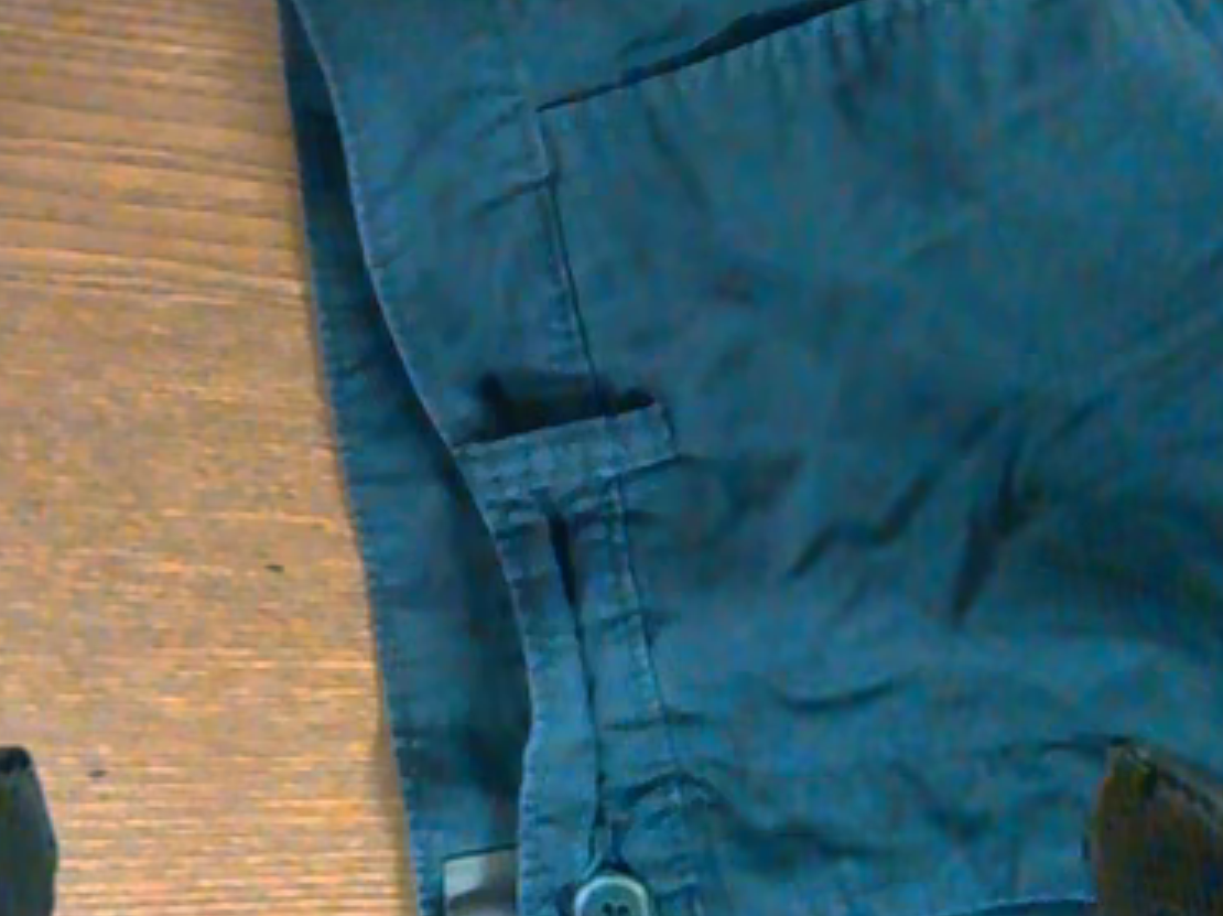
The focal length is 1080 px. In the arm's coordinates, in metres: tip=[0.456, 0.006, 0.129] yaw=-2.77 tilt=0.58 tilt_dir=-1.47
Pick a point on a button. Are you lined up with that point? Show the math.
Button: pixel (616, 914)
Going straight down, the gripper lands at: (461, 646)
Error right in the image ≈ 0.032 m
Error up in the image ≈ -0.054 m
Image right, in the arm's axes = (cos(yaw), sin(yaw)) = (cos(-2.77), sin(-2.77)) = (-0.932, -0.363)
Image up, in the arm's axes = (-sin(yaw), cos(yaw)) = (0.363, -0.932)
Move = error right · image right + error up · image up = 0.032 · (-0.932, -0.363) + (-0.054) · (0.363, -0.932) = (-0.049, 0.039) m
New position = tip + move = (0.456, 0.006) + (-0.049, 0.039) = (0.407, 0.045) m
Length of the move = √((-0.049)² + 0.039²) = 0.063 m
Lined up (within 0.02 m)? 0.063 ≥ 0.02, so no
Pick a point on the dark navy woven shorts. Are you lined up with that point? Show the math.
Dark navy woven shorts: pixel (976, 282)
Going straight down, the gripper lands at: (461, 646)
Error right in the image ≈ 0.116 m
Error up in the image ≈ 0.083 m
Image right, in the arm's axes = (cos(yaw), sin(yaw)) = (cos(-2.77), sin(-2.77)) = (-0.932, -0.363)
Image up, in the arm's axes = (-sin(yaw), cos(yaw)) = (0.363, -0.932)
Move = error right · image right + error up · image up = 0.116 · (-0.932, -0.363) + 0.083 · (0.363, -0.932) = (-0.078, -0.119) m
New position = tip + move = (0.456, 0.006) + (-0.078, -0.119) = (0.378, -0.113) m
Length of the move = √((-0.078)² + (-0.119)²) = 0.142 m
Lined up (within 0.02 m)? 0.142 ≥ 0.02, so no
